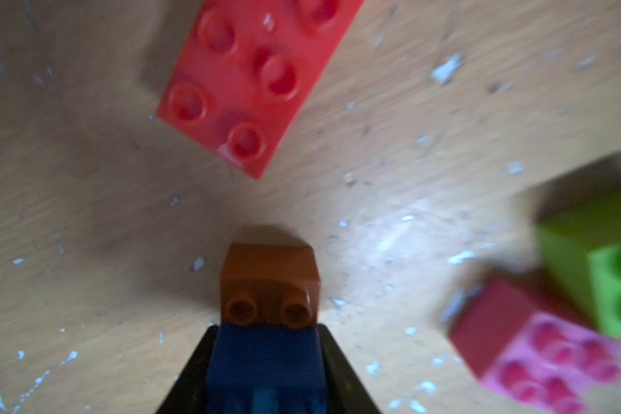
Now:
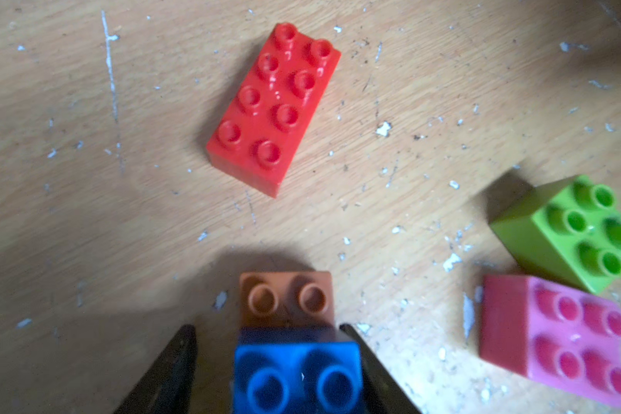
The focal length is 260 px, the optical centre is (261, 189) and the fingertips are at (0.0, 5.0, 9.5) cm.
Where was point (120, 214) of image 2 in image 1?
[78, 167]
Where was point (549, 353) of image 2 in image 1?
[516, 379]
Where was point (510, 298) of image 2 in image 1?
[506, 316]
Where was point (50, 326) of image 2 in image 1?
[42, 266]
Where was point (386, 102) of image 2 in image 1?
[470, 14]
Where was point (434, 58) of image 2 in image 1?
out of view
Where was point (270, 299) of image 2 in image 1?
[248, 309]
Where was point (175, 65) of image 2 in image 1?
out of view
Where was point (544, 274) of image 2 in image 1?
[564, 297]
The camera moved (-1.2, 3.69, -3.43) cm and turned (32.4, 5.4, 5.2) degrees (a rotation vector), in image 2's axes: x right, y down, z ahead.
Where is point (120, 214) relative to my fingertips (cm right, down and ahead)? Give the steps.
Same point in image 1: (78, 167)
Lens distortion: small
Without the rotation = (78, 167) rotated by (-32.4, -5.4, -5.2) degrees = (12, 354)
Shift in y = 354 - 214 = 140 px
Pixels from centre = 354 - 189 = 165 px
Depth = (focal length · move down - pixels from centre · move ahead) / shift = (260 · 3.69 - 165 · (-3.43)) / 140 = (959.4 - (-565.95)) / 140 = 1525.35 / 140 = 10.9 cm
Right of the camera = (x - centre x) · depth / focal length = (120 - 261) · 10.9 / 260 = -5.9 cm
Down from the camera = (y - centre y) · depth / focal length = (214 - 189) · 10.9 / 260 = 1.0 cm
From the fingertips = (right, down, depth) - fingertips = (-5.9, 1.0, 10.9) - (0.0, 5.0, 9.5) = (-5.9, -4.0, 1.4) cm
Would the fingertips close on that exact spot? no
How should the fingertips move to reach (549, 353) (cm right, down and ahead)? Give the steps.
Same point in image 1: (516, 379)
Lens distortion: small
Without the rotation = (516, 379) rotated by (-32.4, -5.4, -5.2) degrees = (717, 693)
Shift in y = 693 - 353 = 340 px
Pixels from centre = 693 - 189 = 504 px
Depth = (focal length · move down - pixels from centre · move ahead) / shift = (260 · 3.69 - 504 · (-3.43)) / 340 = (959.4 - (-1728.72)) / 340 = 2688.12 / 340 = 7.9 cm
Right of the camera ≈ 8.8 cm
Down from the camera ≈ 4.7 cm
From the fingertips = (right, down, depth) - fingertips = (8.8, 4.7, 7.9) - (0.0, 5.0, 9.5) = (8.8, -0.3, -1.6) cm
Would the fingertips close on that exact spot? no
